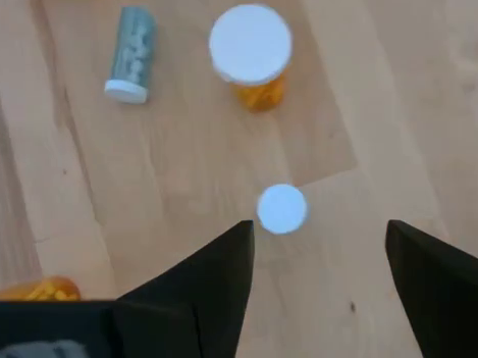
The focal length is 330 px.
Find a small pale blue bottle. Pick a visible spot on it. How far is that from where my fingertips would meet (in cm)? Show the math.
Where the fingertips would meet: pixel (320, 232), depth ≈ 10.9 cm
Small pale blue bottle: pixel (283, 209), depth ≈ 17.5 cm
Forward = object depth - fingertip depth = 17.5 - 10.9 = 6.6 cm
Right of the fingertips ≈ -1.3 cm
Down from the fingertips ≈ -0.1 cm
Total distance = sqrt(forward^2 + right^2 + down^2) = sqrt(6.6^2 + (-1.3)^2 + (-0.1)^2) = 6.7 cm
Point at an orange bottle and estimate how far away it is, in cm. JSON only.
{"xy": [253, 50], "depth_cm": 17.8}
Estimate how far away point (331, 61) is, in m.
0.24
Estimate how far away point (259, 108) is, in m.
0.24
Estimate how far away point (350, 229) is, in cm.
23.3
